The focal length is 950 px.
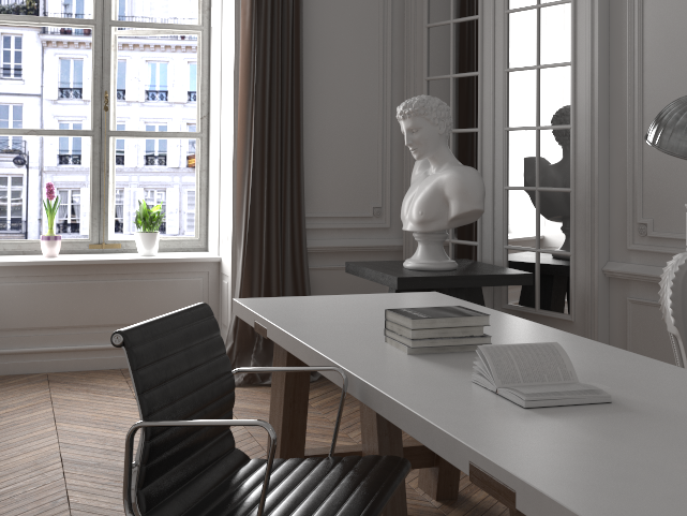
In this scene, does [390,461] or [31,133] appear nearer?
[390,461]

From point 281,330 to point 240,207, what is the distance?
2636mm

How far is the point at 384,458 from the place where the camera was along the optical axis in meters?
2.48

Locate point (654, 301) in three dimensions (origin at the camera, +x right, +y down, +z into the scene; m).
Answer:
(1.50, 0.20, 4.69)

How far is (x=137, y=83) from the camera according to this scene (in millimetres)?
8996

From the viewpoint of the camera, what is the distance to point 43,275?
19.2 feet

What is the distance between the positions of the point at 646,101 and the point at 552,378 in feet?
8.76

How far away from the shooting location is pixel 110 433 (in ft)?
15.2

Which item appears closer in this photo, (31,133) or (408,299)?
(408,299)

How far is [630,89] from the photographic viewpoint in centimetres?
471

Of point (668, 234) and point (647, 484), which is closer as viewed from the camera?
point (647, 484)

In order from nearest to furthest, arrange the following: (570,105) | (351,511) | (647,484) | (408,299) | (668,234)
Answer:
(647,484), (351,511), (408,299), (668,234), (570,105)

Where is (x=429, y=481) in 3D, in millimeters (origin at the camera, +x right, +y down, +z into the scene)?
(334, 865, 3873)

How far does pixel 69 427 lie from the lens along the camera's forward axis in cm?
473

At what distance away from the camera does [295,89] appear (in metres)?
5.76

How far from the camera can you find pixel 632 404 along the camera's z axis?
2.27 meters

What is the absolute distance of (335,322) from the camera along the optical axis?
3.34m

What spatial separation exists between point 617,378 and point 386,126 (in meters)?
3.79

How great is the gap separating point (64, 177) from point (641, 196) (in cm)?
587

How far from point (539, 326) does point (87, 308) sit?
137 inches

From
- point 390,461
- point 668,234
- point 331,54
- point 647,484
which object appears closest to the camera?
point 647,484

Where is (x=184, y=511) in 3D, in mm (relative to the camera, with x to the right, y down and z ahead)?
(-360, 567, 2223)

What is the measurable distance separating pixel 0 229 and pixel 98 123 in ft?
10.0
